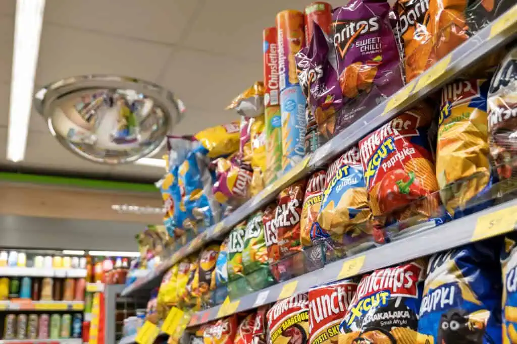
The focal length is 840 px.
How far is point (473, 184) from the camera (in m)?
1.639
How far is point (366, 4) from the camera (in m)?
1.968
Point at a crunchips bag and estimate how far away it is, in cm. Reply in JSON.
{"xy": [400, 171], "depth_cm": 178.1}
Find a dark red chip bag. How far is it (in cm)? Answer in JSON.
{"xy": [290, 217], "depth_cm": 223.2}
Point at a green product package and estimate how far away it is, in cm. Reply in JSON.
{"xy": [272, 144], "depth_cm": 244.8}
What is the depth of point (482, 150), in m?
1.643
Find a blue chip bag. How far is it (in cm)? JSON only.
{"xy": [385, 305], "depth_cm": 172.7}
